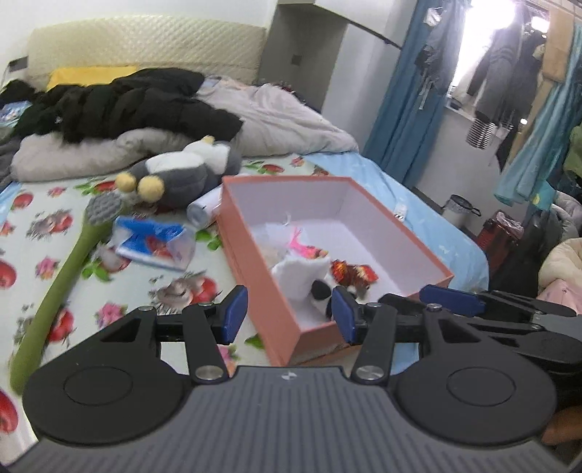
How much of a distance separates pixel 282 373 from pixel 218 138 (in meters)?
0.753

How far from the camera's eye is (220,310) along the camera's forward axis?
0.336ft

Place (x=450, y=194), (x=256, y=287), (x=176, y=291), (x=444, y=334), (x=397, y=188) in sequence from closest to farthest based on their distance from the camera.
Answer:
(x=444, y=334), (x=256, y=287), (x=176, y=291), (x=397, y=188), (x=450, y=194)

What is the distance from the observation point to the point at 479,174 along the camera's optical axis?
1.887 m

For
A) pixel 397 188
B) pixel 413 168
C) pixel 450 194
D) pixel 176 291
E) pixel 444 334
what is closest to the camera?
pixel 444 334

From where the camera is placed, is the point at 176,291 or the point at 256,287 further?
the point at 176,291

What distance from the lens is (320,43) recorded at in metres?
1.852

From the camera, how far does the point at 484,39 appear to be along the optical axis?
3.727 feet

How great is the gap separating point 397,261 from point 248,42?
202.8 centimetres

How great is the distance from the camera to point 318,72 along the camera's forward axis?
6.449 feet

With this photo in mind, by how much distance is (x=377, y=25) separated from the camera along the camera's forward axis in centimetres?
167.3

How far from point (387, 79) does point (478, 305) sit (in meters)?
2.586

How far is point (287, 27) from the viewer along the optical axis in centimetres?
180.8

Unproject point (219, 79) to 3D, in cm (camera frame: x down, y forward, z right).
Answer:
(-79.8, 125.7, -37.4)

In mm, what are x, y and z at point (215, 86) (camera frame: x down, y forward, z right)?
(-674, 1130, -354)

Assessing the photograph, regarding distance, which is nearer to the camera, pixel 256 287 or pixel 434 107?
pixel 256 287

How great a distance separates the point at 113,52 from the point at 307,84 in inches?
62.31

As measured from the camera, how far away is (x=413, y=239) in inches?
18.68

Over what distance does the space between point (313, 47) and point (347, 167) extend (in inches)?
62.77

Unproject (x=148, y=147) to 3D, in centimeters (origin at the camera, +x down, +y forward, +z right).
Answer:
(-22.4, 65.1, -38.8)

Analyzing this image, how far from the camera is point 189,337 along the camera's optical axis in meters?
0.074

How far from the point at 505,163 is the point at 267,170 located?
1.297 metres

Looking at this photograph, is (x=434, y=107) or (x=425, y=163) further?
(x=425, y=163)
